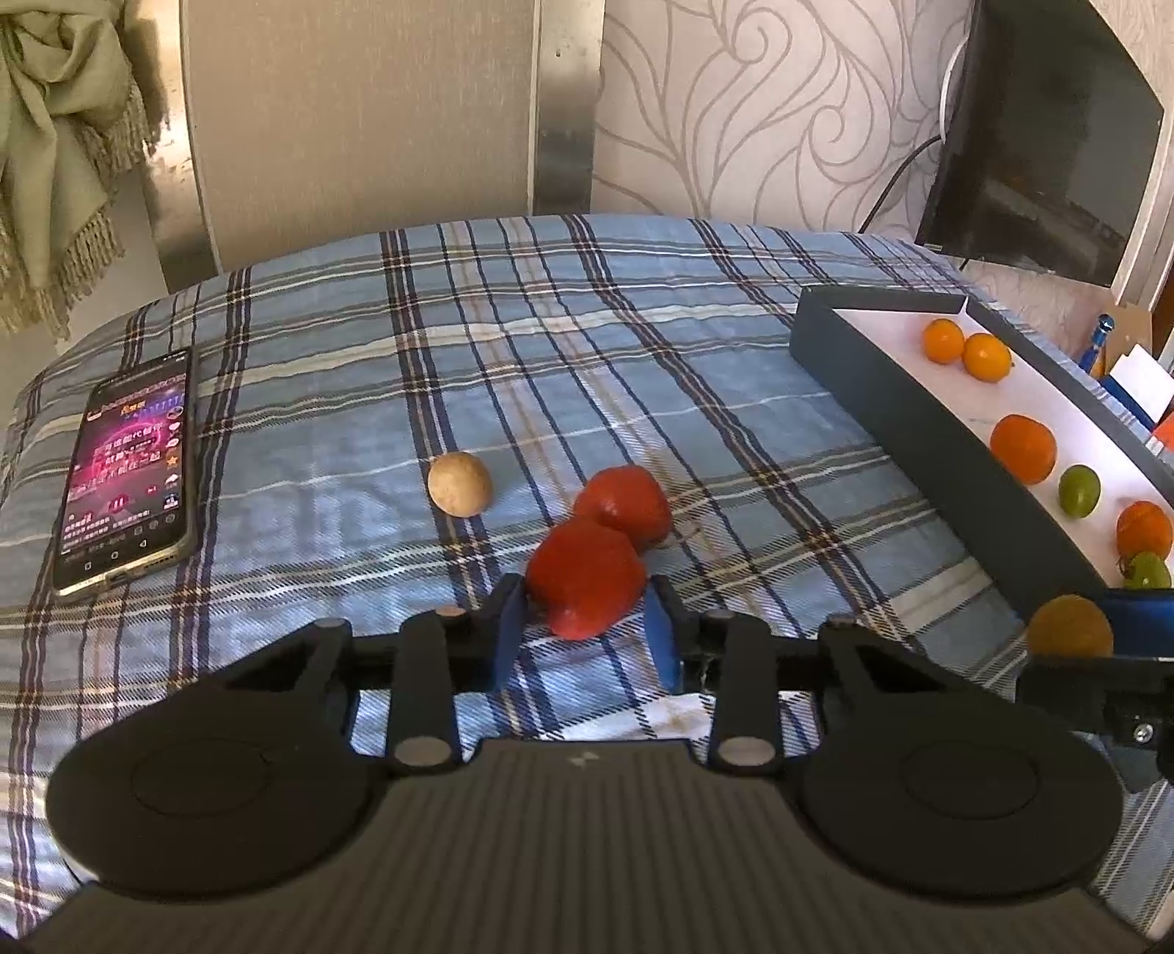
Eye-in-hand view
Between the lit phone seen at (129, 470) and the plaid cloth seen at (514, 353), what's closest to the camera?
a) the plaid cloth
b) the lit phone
b
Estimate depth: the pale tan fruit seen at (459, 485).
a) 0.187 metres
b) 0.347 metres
a
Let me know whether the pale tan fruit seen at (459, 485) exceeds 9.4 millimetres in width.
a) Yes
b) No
a
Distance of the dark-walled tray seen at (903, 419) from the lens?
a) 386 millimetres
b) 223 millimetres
b
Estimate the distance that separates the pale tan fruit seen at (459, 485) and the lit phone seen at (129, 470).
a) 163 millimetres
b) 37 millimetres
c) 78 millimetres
a
